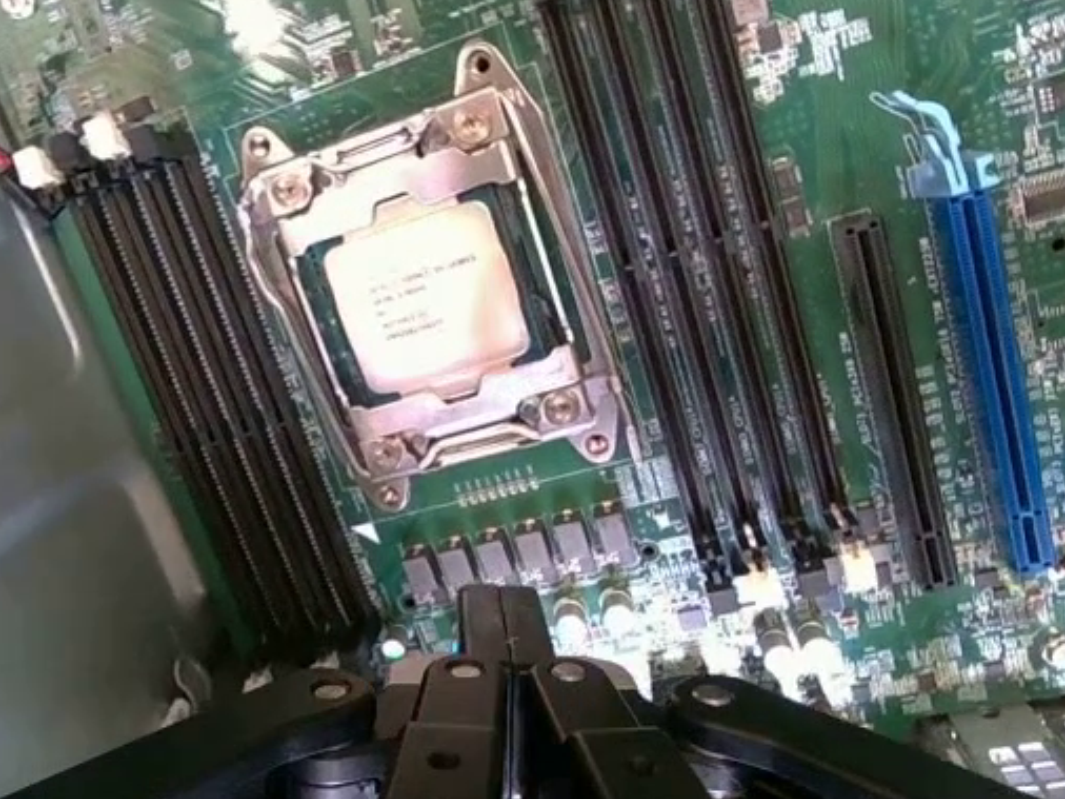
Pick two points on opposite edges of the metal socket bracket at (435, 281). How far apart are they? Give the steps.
Physical span ≈ 7.7 cm
Opposite edges: (288, 326), (582, 238)
Span in the image = √((582 − 288)² + (326 − 238)²) = 307 px
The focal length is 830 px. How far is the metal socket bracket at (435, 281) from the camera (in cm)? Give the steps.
Depth = focal length × physical span / span in the image = 830 × 7.7 / 307 = 20.8 cm
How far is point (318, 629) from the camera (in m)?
0.24
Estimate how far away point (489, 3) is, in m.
0.18
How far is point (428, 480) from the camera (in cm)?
22.0
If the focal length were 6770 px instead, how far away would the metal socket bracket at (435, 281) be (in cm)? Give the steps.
Depth = focal length × physical span / span in the image = 6770 × 7.7 / 307 = 169.8 cm
